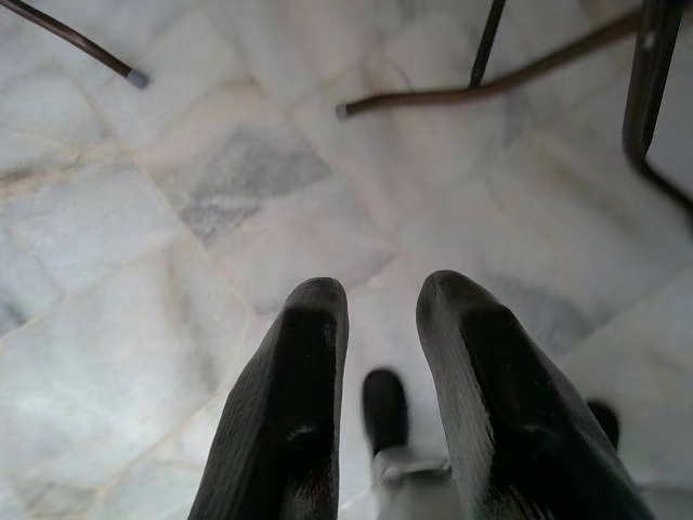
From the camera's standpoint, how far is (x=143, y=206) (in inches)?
29.49

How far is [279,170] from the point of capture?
0.751m

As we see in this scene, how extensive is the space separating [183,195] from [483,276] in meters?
0.520

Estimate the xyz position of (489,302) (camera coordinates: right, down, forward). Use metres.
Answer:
(0.025, 0.007, 0.081)

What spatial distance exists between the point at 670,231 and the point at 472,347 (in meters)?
0.918

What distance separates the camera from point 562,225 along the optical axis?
776mm

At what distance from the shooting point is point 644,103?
1.572ft

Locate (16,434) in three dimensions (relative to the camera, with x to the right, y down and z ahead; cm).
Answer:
(-53.0, 27.0, 69.7)

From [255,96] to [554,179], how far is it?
0.560 metres

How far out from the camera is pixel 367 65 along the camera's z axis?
2.654ft

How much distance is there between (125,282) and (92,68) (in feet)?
1.377

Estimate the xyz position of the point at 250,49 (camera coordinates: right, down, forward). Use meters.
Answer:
(-0.188, -0.399, 0.816)

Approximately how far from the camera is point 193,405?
69.4cm

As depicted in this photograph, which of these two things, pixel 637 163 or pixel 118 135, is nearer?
pixel 637 163

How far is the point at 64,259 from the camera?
740mm

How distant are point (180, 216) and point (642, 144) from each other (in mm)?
697

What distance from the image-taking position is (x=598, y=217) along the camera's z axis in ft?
2.598

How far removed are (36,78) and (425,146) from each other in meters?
0.735

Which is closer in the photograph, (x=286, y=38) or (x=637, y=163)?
(x=637, y=163)

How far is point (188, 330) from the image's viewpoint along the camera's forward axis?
28.03 inches
